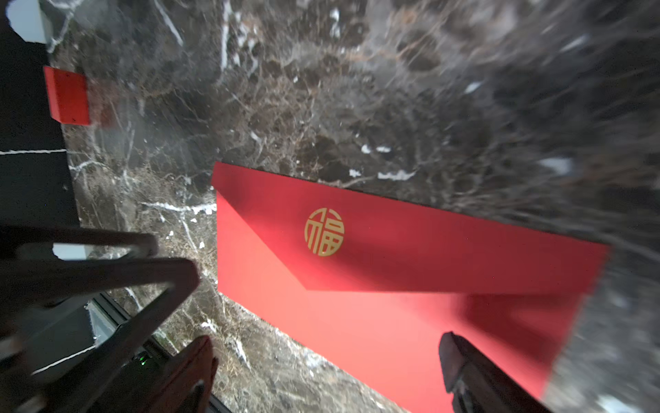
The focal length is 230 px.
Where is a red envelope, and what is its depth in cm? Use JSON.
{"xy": [376, 331], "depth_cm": 13.3}
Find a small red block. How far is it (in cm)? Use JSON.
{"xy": [65, 83], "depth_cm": 28.3}
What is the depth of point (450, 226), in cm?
10.6
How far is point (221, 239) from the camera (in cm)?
19.8
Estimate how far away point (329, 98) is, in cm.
12.7
